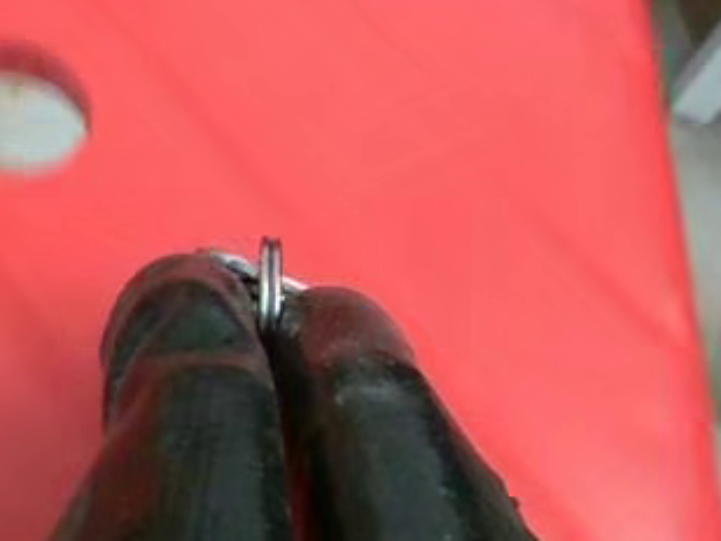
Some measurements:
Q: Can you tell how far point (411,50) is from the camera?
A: Its depth is about 0.196 meters.
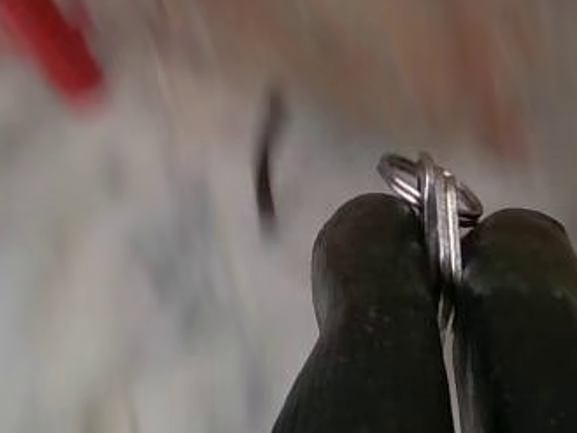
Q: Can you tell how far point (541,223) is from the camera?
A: Its depth is about 0.088 meters.
